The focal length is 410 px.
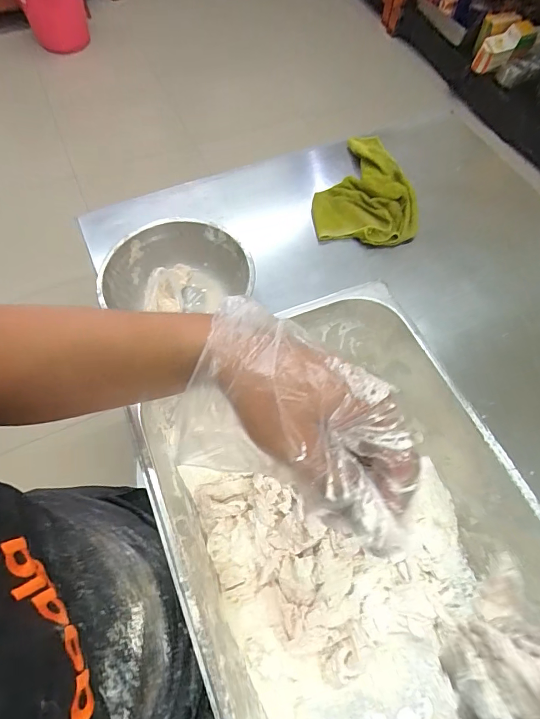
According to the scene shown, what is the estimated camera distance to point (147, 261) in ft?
2.068

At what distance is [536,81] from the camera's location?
193.8 cm

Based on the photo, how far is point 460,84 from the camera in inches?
85.10

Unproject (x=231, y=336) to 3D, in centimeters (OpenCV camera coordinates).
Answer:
(-2.0, -1.2, 21.6)

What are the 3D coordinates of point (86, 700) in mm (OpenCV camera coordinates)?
(-93, 173, 208)

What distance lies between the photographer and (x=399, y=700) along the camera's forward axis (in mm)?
418

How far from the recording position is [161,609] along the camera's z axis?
0.333 meters

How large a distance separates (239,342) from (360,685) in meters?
0.426

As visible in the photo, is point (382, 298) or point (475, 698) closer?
point (475, 698)

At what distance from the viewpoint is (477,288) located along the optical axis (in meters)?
0.658

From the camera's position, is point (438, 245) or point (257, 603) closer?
point (257, 603)

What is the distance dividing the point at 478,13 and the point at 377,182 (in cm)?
198.8

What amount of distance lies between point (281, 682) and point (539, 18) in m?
2.698

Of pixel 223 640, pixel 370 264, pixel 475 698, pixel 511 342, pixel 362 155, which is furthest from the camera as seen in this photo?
pixel 362 155

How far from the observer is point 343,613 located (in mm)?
425

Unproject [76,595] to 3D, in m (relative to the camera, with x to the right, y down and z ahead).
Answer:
(-0.125, 0.153, 0.265)

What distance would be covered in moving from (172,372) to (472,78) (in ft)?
8.423

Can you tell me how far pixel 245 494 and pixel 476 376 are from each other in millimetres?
366

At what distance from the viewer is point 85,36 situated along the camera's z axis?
2.216 metres

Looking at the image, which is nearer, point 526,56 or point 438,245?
point 438,245

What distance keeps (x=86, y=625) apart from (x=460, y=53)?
9.086 ft

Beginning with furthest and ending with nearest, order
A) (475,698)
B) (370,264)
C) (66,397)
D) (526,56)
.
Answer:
(526,56)
(370,264)
(66,397)
(475,698)

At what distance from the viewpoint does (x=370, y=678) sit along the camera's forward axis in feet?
1.418
